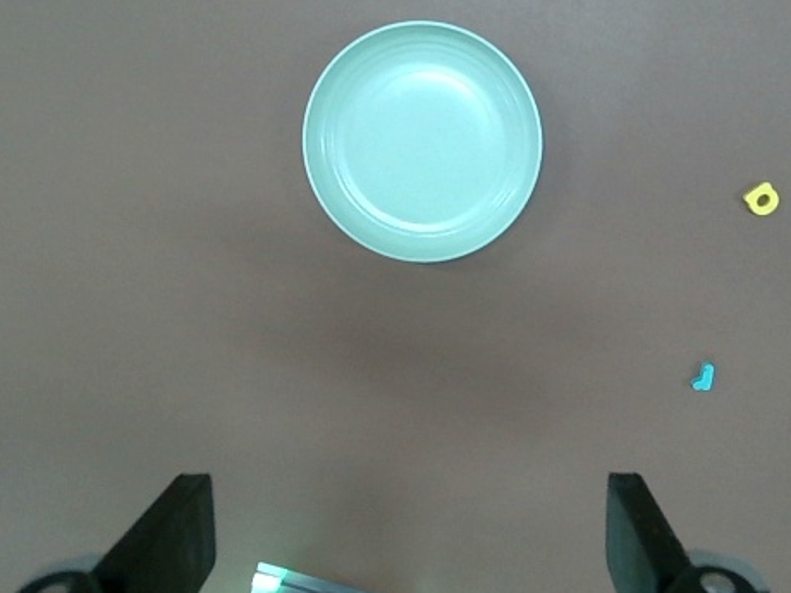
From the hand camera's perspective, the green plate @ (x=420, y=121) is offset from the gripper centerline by 124 mm up.
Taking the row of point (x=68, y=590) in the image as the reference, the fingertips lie above it.
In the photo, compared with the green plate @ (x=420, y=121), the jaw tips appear lower.
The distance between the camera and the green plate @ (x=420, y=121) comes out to 563 mm.
